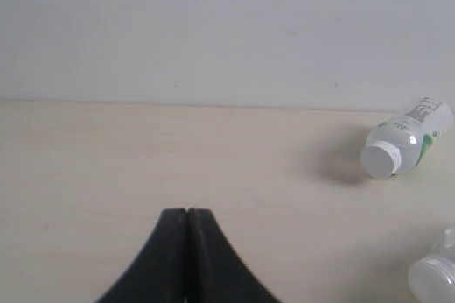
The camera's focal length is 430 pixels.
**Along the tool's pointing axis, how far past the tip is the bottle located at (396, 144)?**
~0.357 m

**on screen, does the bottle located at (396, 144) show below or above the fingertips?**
Above

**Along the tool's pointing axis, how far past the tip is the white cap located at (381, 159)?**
~0.344 m

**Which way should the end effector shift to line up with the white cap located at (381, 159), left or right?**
Right

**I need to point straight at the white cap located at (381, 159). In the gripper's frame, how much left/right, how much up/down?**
0.219 m to the right; 0.137 m down

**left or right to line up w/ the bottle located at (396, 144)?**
Right

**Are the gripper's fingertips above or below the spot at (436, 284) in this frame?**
Above

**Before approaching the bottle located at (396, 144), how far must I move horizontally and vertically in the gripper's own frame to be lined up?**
0.239 m to the right; 0.124 m down

